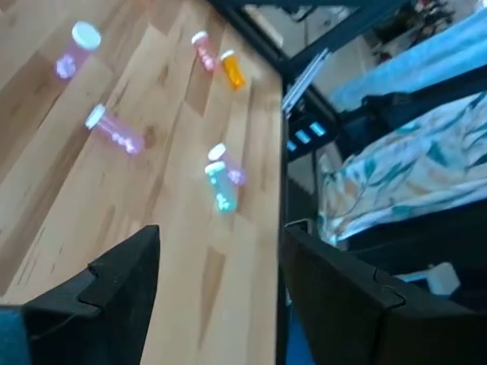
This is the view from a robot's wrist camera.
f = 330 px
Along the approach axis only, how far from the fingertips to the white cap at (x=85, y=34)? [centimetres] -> Around 33.1 cm to go.
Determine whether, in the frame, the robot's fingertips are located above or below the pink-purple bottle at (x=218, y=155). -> The robot's fingertips appear below the pink-purple bottle at (x=218, y=155) in the frame.
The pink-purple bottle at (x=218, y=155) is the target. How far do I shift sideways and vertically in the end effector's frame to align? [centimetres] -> Go 1.9 cm to the right and 6.3 cm down.
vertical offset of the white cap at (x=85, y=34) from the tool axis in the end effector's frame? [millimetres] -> In the tool frame, the vertical correction needed to align with the white cap at (x=85, y=34) is 91 mm up.
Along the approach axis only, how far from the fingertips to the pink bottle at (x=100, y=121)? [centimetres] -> Around 25.3 cm to go.
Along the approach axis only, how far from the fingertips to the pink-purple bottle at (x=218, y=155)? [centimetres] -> Around 35.1 cm to go.
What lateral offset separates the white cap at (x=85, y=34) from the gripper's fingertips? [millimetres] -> Approximately 144 mm to the left.
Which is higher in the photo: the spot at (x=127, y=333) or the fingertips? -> In the photo, the fingertips appear higher than the spot at (x=127, y=333).
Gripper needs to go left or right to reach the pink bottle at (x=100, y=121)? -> My answer: left.
